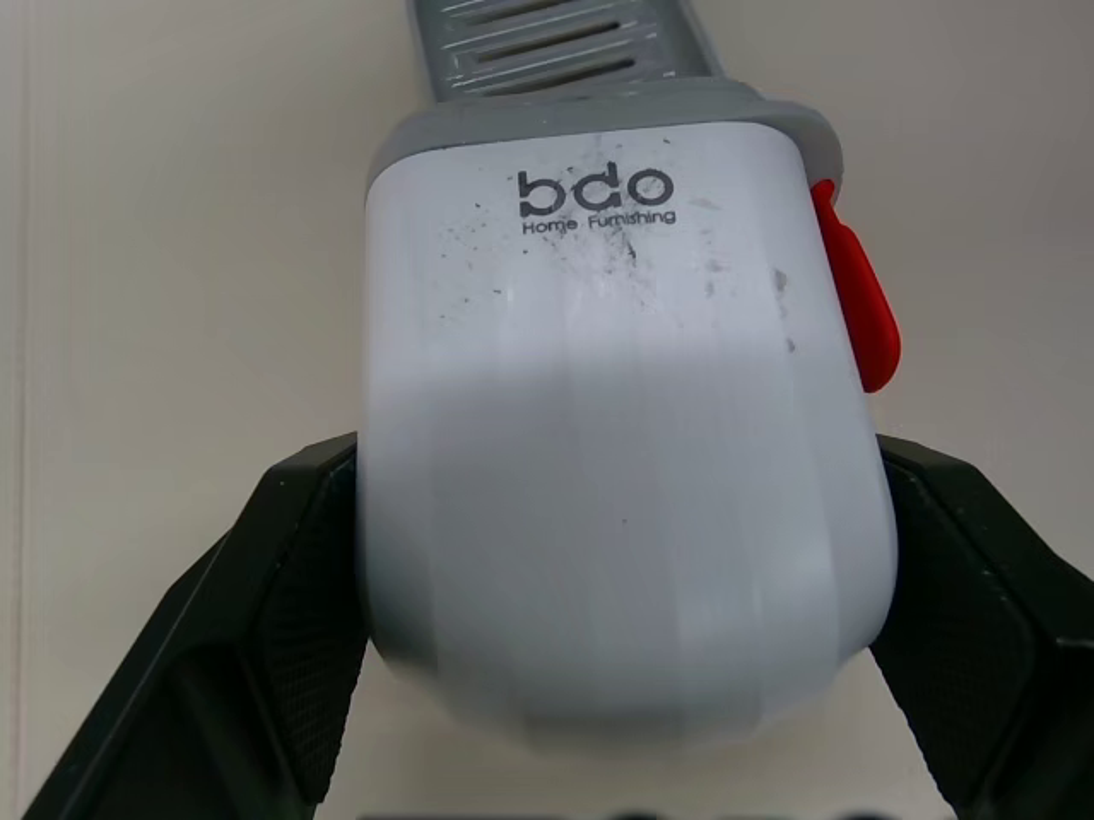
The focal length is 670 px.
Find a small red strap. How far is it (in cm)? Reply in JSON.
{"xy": [872, 325], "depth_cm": 9.4}
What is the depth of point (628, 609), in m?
0.07
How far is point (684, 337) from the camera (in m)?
0.07
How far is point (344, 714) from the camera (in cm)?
7.7
